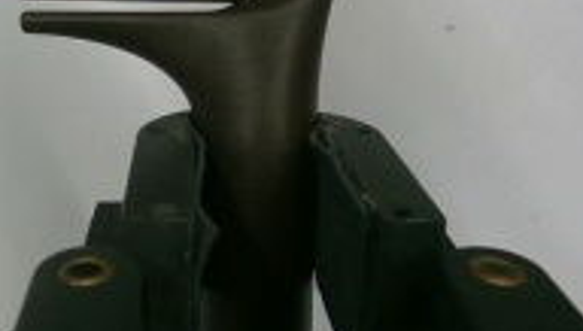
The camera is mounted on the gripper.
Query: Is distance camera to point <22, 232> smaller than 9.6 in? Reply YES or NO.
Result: YES
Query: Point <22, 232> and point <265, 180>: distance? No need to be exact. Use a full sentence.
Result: The distance of point <22, 232> from point <265, 180> is about 4 in.
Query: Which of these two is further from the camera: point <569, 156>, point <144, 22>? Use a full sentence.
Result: For point <569, 156> versus point <144, 22>, the deeper object is point <569, 156>.
